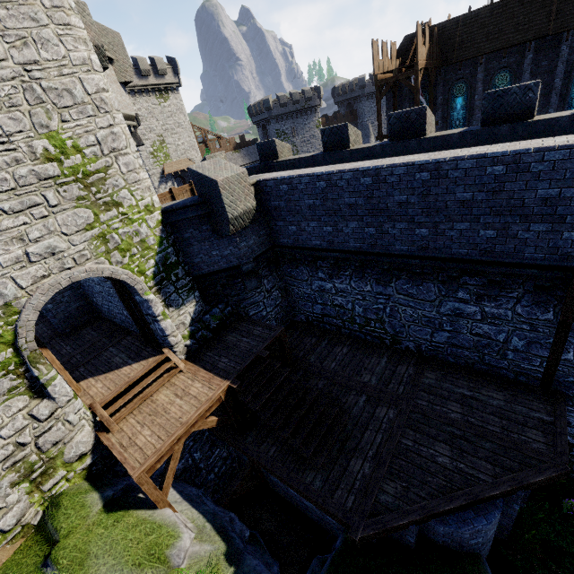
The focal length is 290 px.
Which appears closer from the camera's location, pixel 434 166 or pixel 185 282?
pixel 434 166

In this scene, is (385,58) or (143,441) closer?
(143,441)

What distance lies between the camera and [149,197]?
8938 mm

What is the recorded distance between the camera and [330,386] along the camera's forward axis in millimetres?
10492

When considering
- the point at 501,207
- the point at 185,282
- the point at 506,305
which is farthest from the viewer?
the point at 185,282

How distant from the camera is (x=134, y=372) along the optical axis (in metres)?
9.50

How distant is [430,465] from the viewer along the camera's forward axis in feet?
25.0

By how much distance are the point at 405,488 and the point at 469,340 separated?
16.2ft

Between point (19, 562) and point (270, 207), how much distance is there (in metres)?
11.5

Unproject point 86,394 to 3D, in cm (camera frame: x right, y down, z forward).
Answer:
(-635, 340, 909)

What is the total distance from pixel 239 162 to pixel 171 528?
5377cm

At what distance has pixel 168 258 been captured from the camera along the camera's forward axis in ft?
31.8

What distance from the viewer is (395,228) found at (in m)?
8.38

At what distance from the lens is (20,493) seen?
273 inches

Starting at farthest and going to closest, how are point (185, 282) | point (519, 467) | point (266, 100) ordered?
point (266, 100), point (185, 282), point (519, 467)

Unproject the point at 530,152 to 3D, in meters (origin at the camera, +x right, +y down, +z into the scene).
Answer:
(4.99, -2.75, 5.89)

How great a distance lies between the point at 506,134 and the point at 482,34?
2242 centimetres

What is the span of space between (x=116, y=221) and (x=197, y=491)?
892cm

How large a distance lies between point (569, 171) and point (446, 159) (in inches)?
89.0

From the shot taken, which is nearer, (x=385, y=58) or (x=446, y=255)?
(x=446, y=255)

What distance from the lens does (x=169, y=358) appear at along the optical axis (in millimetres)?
10031

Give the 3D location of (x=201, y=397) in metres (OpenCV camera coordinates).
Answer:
(-2.58, 3.33, 8.63)

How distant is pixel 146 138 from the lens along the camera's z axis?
38938mm
